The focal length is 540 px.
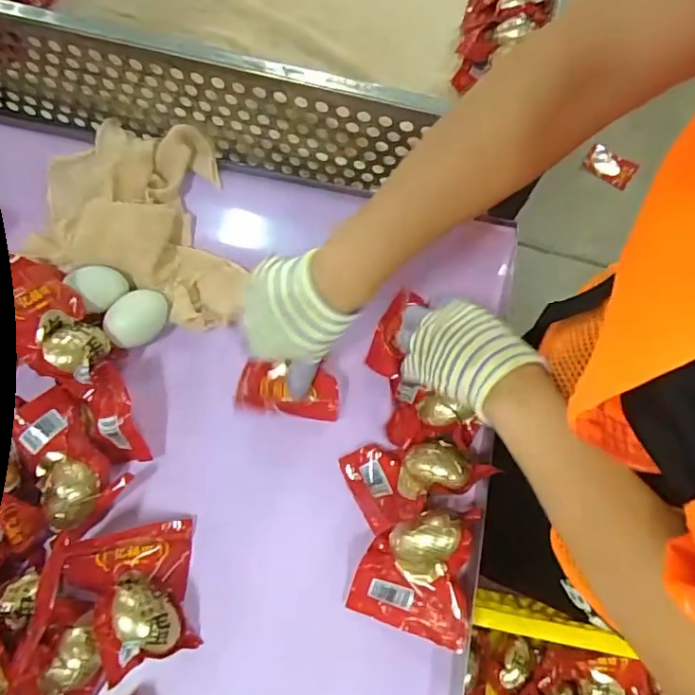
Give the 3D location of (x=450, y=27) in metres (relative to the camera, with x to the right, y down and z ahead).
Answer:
(0.146, -0.456, 0.768)

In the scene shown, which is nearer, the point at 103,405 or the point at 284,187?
the point at 103,405

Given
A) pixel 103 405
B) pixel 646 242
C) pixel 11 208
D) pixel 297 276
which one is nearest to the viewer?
pixel 646 242

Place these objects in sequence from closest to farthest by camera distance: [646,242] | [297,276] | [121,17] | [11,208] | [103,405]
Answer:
[646,242], [297,276], [103,405], [11,208], [121,17]

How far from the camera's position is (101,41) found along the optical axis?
0.522m

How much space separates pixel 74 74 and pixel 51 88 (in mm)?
50

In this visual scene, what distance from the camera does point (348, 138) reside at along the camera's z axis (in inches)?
22.10

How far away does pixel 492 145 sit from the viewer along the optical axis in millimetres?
322

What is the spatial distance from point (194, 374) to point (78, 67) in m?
0.350

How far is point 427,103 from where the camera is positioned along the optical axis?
0.507 meters

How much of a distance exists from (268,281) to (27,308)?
0.660 feet

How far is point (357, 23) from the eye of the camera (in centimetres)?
79.5

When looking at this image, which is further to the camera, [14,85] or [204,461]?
[14,85]

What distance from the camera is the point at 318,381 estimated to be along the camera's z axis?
0.498 meters

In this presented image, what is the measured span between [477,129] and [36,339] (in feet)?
1.241

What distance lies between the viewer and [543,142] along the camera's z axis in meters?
0.318

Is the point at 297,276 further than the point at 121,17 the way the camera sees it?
No

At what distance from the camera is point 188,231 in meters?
0.549

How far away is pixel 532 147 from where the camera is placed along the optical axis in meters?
0.320

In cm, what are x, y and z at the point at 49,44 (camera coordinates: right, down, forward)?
(-29.9, -30.5, 54.1)

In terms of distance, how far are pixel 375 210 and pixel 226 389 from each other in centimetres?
24.3

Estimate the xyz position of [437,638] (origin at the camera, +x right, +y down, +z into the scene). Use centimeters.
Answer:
(7.3, 23.6, 43.7)

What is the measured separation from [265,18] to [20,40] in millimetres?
349
